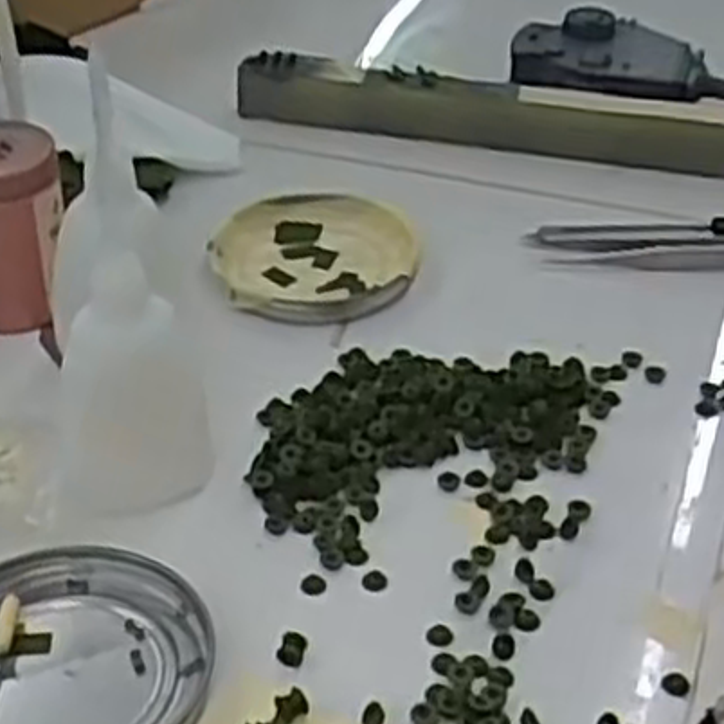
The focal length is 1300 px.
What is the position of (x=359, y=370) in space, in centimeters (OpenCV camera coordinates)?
(-0.1, 0.3, 45.0)

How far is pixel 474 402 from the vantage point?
16.99 inches

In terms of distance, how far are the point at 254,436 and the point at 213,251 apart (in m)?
0.109

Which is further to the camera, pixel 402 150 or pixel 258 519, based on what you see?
pixel 402 150

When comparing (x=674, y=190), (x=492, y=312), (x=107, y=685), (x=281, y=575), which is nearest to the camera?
(x=107, y=685)

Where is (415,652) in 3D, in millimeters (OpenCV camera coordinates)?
(14, 79, 353)

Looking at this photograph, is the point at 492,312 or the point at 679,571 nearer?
the point at 679,571

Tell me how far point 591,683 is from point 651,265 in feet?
0.706

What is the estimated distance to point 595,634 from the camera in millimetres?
359

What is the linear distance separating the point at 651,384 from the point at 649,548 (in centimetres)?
8.0

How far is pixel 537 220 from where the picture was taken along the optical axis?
537mm

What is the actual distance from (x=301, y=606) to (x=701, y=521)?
125 millimetres

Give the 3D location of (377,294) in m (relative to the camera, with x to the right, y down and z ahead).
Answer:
(0.005, -0.025, 0.482)

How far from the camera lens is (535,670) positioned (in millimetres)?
348

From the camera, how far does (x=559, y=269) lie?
20.00 inches

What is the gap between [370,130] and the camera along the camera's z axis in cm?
60.1

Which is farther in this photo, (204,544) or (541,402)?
(541,402)

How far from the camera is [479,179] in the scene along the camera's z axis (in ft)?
1.877

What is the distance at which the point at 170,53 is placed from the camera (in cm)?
72.3

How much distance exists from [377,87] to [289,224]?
0.309 feet

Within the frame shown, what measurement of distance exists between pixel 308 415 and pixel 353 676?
0.346 feet

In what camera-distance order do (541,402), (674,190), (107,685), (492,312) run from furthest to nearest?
(674,190)
(492,312)
(541,402)
(107,685)

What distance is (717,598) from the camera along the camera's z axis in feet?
1.224
